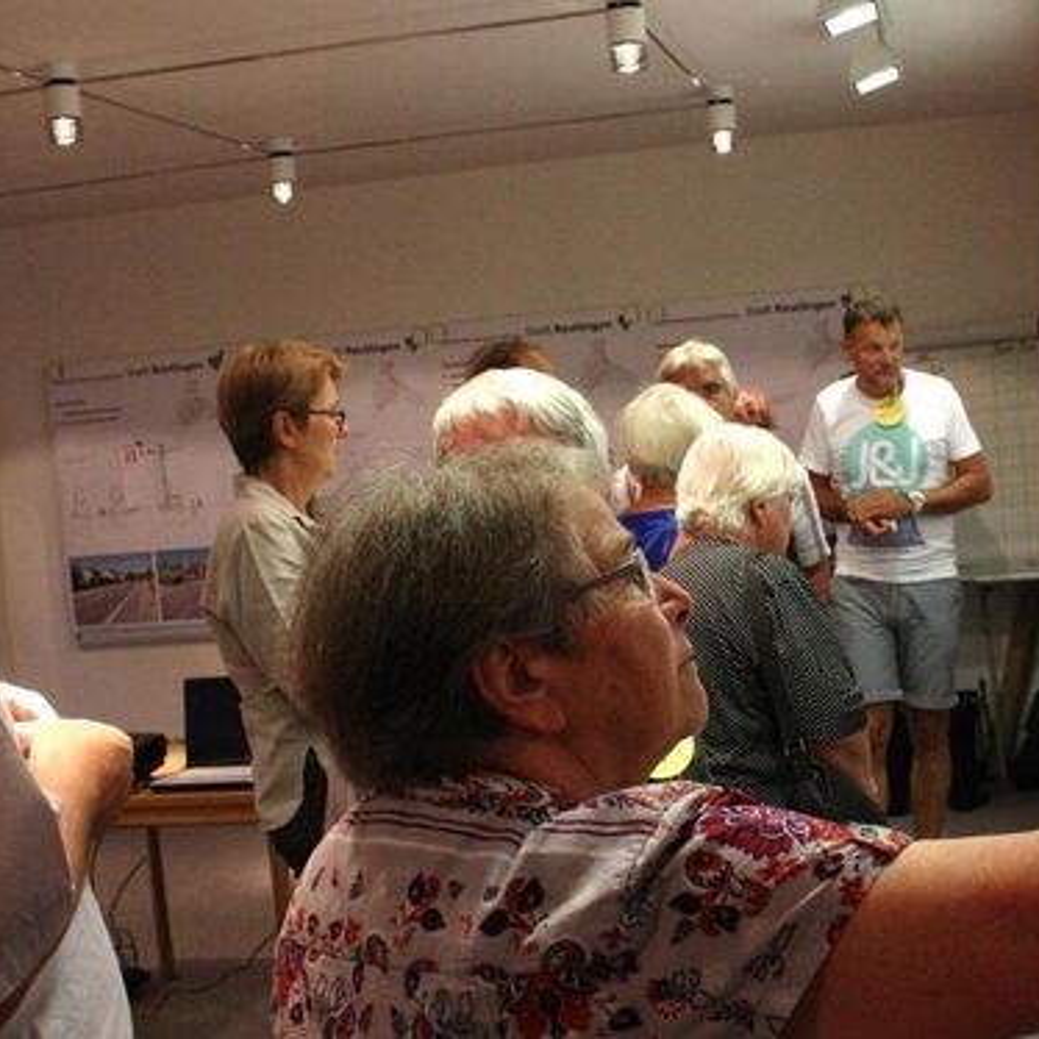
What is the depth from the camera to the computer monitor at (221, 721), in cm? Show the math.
Edge pixels: (216, 675), (216, 767)
Real size across the view ~ 27.5 cm
Size in the image = 767 - 675 = 92 px
Focal length ~ 1670 px
Depth = focal length * real size / size in the image = 1670 * 27.5 / 92 = 499.2 cm
